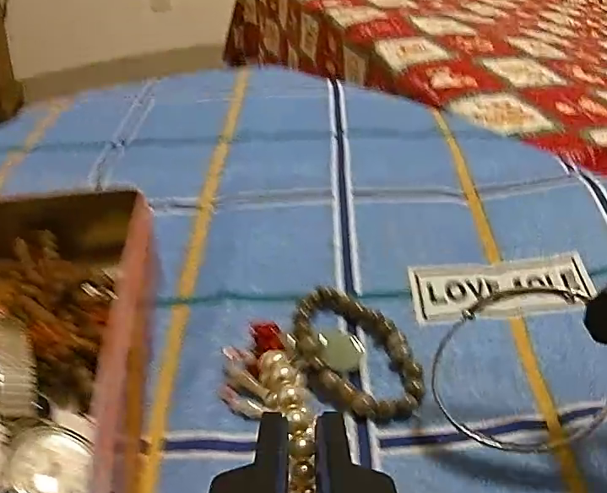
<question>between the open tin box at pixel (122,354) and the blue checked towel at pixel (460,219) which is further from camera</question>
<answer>blue checked towel</answer>
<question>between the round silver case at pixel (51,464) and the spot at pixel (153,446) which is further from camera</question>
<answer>spot at pixel (153,446)</answer>
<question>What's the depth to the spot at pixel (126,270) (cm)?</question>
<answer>18.7</answer>
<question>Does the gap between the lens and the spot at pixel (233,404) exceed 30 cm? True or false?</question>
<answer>False</answer>
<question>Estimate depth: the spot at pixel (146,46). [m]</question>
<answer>2.067</answer>
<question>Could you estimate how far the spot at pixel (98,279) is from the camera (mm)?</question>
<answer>213</answer>
